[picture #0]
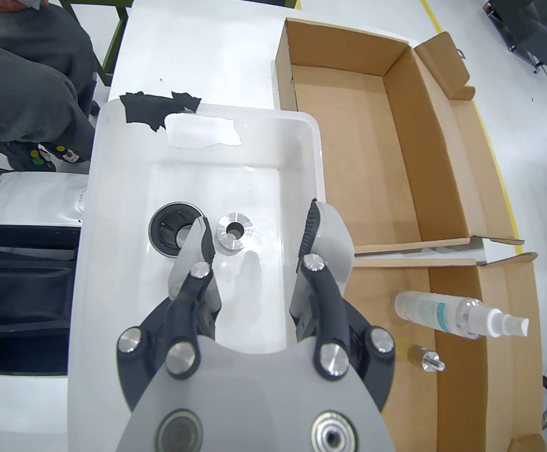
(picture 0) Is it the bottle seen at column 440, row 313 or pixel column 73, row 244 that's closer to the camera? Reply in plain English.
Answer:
Between pixel column 73, row 244 and the bottle seen at column 440, row 313, the nearer to the camera turns out to be the bottle seen at column 440, row 313.
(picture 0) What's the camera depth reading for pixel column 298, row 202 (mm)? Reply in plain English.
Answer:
From the lens, pixel column 298, row 202 is about 232 mm away.
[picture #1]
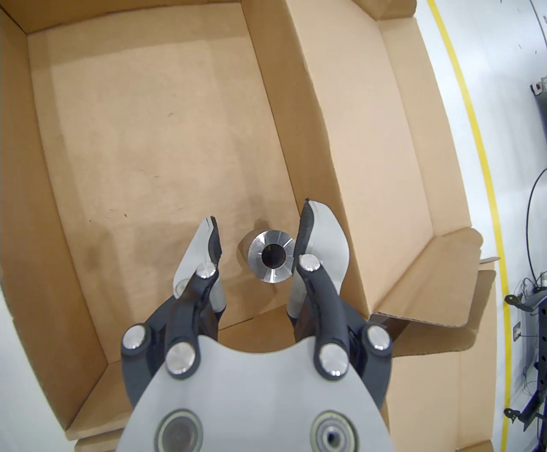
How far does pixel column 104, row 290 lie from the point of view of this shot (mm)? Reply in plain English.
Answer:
In this image, the depth of pixel column 104, row 290 is roughly 166 mm.
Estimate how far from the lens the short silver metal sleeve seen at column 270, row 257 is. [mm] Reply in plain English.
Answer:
The short silver metal sleeve seen at column 270, row 257 sits 149 mm from the camera.
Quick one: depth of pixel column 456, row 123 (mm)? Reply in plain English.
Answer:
Measured from the camera, pixel column 456, row 123 is 1096 mm away.
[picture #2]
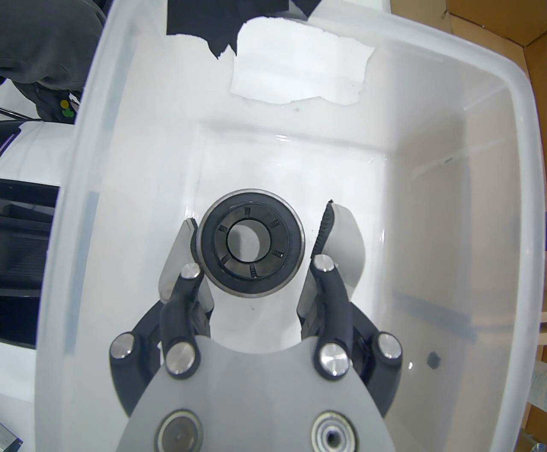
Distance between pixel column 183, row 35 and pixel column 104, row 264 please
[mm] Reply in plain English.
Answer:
The distance from pixel column 183, row 35 to pixel column 104, row 264 is 115 mm.
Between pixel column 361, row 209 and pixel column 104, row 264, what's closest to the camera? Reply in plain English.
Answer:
Of pixel column 361, row 209 and pixel column 104, row 264, the one in front from the camera's view is pixel column 104, row 264.
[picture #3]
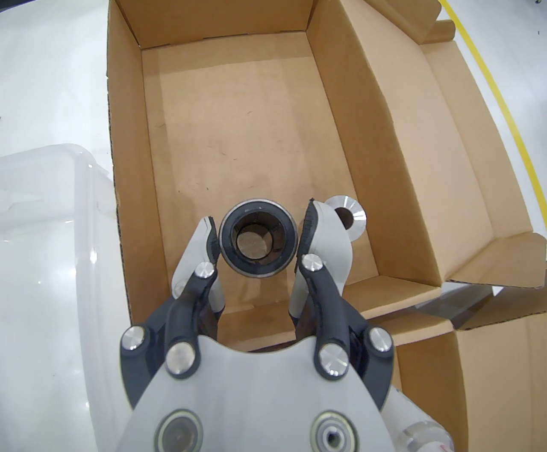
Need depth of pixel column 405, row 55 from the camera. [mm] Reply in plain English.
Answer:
Pixel column 405, row 55 is at a depth of 224 mm.
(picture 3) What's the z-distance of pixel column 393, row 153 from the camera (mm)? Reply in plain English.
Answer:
The z-distance from the camera to pixel column 393, row 153 is 159 mm.
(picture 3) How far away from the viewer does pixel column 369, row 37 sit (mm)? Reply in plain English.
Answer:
From the lens, pixel column 369, row 37 is about 182 mm away.
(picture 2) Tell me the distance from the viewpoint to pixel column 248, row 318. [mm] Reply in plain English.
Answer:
The range from the camera to pixel column 248, row 318 is 160 mm.
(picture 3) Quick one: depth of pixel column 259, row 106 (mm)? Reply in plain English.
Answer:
Relative to the camera, pixel column 259, row 106 sits at a depth of 223 mm.
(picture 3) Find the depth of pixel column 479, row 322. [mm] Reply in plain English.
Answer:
The photo places pixel column 479, row 322 at a depth of 131 mm.
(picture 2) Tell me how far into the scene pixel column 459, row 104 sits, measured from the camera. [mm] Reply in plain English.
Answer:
Pixel column 459, row 104 is at a depth of 111 mm.
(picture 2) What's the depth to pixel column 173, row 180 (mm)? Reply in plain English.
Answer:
The camera sees pixel column 173, row 180 at a depth of 160 mm.
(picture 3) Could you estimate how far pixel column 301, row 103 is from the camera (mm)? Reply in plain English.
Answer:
The z-distance from the camera to pixel column 301, row 103 is 227 mm.
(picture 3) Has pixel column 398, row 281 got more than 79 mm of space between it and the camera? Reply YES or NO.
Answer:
YES.
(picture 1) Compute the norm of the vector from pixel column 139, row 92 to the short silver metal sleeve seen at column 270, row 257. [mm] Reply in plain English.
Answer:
The real-world distance between pixel column 139, row 92 and the short silver metal sleeve seen at column 270, row 257 is approximately 181 mm.
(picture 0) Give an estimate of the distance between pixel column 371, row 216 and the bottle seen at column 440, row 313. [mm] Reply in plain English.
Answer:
Measured point to point, pixel column 371, row 216 and the bottle seen at column 440, row 313 are 142 mm apart.
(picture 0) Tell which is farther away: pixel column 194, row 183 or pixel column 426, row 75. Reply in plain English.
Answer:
Measured from the camera, the farther of pixel column 194, row 183 and pixel column 426, row 75 is pixel column 426, row 75.
